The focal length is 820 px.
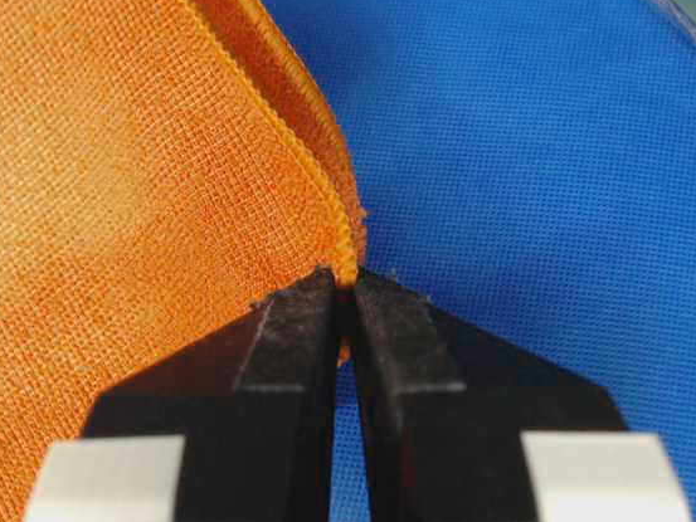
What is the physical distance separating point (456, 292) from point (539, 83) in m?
0.063

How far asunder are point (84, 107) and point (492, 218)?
0.105 metres

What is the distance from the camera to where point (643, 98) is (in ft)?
0.718

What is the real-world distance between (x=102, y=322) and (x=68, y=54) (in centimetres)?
6.4

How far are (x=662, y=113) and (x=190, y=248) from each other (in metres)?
0.128

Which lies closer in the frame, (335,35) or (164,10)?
(164,10)

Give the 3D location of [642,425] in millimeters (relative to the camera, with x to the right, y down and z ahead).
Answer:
(69, 38, 192)

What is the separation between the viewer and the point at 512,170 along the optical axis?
0.215 m

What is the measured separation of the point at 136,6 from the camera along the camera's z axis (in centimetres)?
18.8

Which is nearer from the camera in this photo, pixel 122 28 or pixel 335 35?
pixel 122 28

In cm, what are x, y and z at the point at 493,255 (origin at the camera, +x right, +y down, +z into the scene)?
(3.7, -0.1, 20.9)

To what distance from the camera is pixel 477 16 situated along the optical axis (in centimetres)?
23.2

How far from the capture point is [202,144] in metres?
0.189

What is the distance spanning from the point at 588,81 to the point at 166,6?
0.112 m

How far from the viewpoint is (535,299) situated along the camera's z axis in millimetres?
204

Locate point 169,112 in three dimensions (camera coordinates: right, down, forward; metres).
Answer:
(-0.042, -0.035, 0.190)

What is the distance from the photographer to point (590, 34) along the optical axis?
0.226m

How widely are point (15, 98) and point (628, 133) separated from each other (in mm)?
154

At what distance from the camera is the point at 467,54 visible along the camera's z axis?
0.749 feet

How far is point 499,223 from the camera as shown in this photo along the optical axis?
0.693 ft
